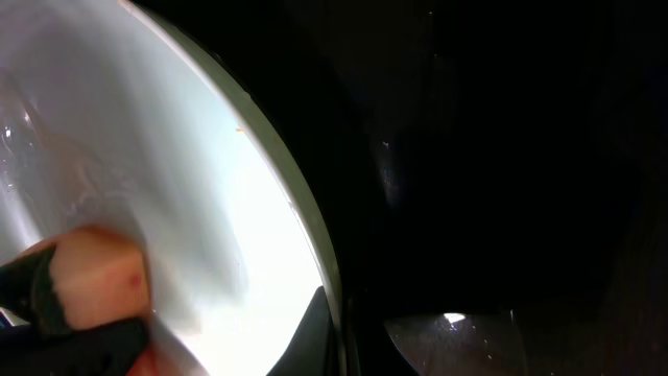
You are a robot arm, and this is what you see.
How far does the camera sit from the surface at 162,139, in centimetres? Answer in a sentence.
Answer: In camera coordinates, the surface at 162,139 has a depth of 10.5 cm.
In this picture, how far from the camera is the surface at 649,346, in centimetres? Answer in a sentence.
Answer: In this image, the depth of the surface at 649,346 is roughly 7.3 cm.
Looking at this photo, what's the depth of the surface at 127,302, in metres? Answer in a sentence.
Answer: In camera coordinates, the surface at 127,302 has a depth of 0.127 m.
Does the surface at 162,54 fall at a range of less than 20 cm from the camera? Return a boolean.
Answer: true
